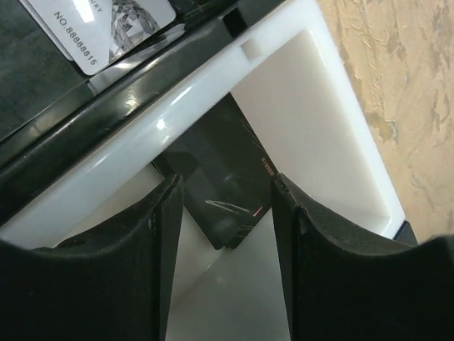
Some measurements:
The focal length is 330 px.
In the approach direction, what's the distance between the fingertips and the white VIP card at (x=99, y=16)? Tell me briefly. Estimated 0.053 meters.
Is 0.082 meters more than the distance from the fingertips to the dark card at (x=228, y=192)? Write 1 for yes and 0 for no. 1
